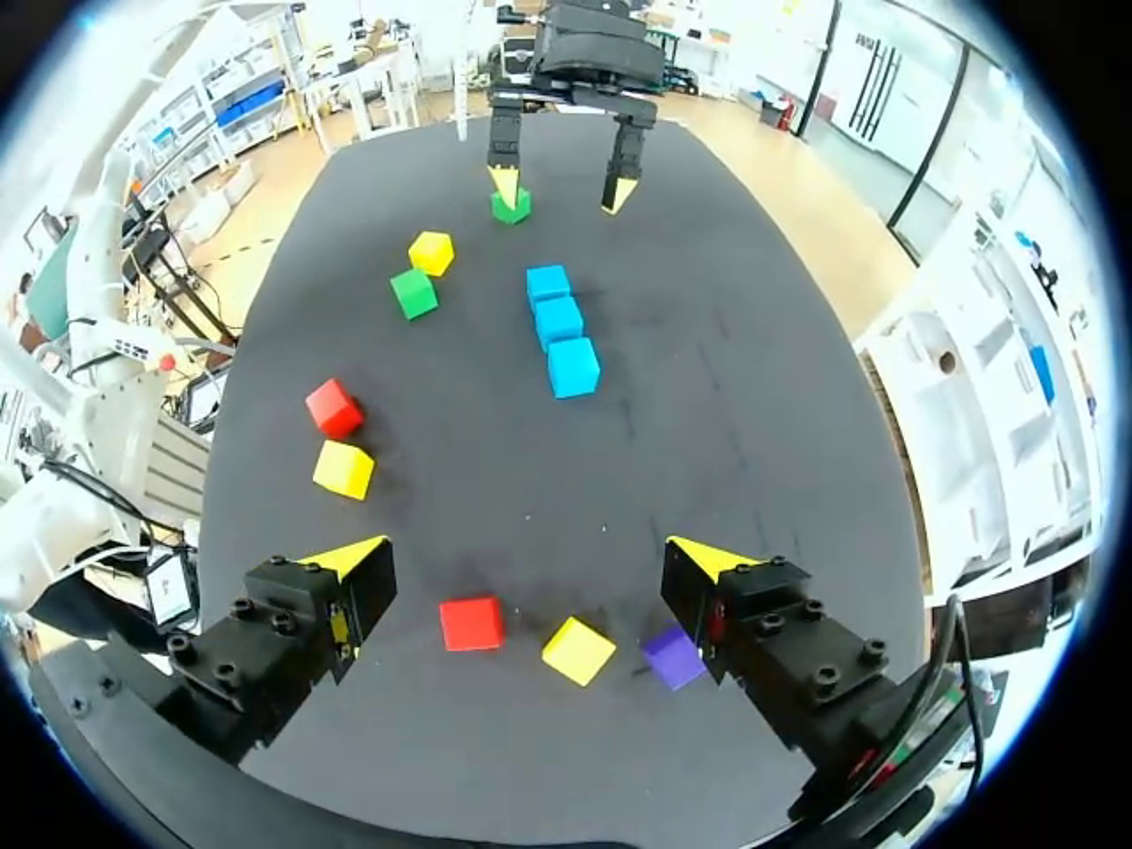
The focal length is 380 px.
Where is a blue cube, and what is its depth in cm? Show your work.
Location: (572, 361)
Endpoints: (569, 339), (579, 395)
Span in pixels = sqrt((579 - 569)**2 + (395 - 339)**2) = 57 px
Actual span ~ 4.0 cm
Depth = focal length * actual span / span in pixels = 380 * 4.0 / 57 = 26.7 cm
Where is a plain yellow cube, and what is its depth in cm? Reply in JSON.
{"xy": [430, 255], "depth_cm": 31.1}
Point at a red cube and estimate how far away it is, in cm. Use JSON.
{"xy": [469, 619], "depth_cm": 18.2}
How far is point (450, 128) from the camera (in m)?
0.510
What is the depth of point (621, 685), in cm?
18.8
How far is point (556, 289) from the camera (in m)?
0.288
